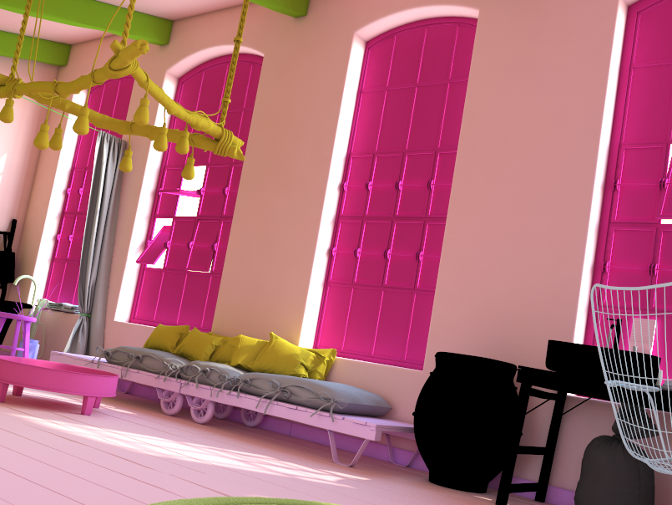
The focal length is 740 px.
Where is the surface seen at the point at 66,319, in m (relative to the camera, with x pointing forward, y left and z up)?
(8.38, 3.08, -0.77)

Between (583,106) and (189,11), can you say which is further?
(189,11)

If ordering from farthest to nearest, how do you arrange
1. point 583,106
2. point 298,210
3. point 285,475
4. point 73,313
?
point 73,313
point 298,210
point 583,106
point 285,475

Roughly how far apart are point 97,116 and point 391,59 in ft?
8.53

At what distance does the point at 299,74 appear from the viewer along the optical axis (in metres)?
7.01

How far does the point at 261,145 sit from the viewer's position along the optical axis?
710 cm

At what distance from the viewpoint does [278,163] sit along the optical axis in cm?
691

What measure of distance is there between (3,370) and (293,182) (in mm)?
2966

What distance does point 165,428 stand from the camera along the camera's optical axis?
508cm

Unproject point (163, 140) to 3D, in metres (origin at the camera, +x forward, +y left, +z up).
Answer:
(5.21, 1.22, 0.79)

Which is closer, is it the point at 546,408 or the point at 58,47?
the point at 546,408

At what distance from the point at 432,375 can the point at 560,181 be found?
1.65 meters

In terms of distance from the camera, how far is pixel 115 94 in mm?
9173

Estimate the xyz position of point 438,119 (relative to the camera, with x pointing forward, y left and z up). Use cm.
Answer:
(622, -85, 110)

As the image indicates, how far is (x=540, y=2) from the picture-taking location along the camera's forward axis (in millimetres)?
5650

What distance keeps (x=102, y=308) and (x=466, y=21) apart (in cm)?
472

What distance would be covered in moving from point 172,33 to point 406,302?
4.42 metres

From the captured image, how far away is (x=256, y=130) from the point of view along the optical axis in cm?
718

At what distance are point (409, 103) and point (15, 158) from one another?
17.9 feet

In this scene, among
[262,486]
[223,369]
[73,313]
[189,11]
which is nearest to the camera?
[262,486]

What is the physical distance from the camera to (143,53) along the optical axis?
4472 millimetres

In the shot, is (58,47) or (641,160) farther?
(58,47)

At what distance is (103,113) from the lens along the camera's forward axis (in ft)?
30.3
